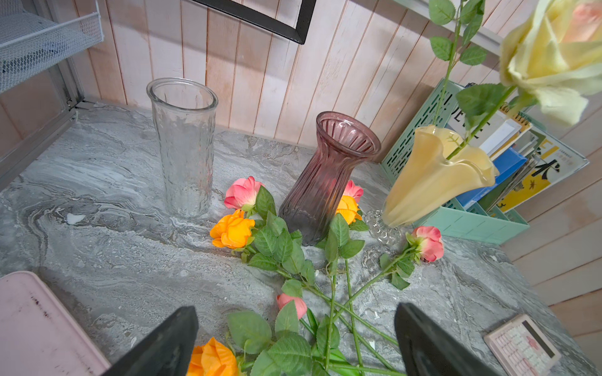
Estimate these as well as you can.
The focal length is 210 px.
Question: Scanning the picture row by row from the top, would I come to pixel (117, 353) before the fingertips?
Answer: no

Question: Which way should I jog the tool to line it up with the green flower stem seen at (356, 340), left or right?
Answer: right

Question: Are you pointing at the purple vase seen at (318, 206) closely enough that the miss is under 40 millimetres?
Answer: no

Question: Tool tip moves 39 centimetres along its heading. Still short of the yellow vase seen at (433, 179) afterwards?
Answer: no

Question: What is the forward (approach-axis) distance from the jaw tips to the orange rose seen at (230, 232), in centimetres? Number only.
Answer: 20

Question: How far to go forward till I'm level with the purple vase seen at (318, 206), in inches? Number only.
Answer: 9

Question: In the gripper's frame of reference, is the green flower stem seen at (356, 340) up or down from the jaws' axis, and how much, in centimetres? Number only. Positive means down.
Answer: 24

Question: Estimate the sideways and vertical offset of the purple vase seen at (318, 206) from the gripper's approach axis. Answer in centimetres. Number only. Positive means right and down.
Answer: [4, 8]

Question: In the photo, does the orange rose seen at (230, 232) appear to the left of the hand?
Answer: yes

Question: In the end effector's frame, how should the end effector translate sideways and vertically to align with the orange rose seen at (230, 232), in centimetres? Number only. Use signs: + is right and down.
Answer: [-10, 11]

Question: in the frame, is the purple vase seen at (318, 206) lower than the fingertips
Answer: no

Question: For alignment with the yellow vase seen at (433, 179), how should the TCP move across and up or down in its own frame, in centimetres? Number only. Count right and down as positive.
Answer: [22, 5]

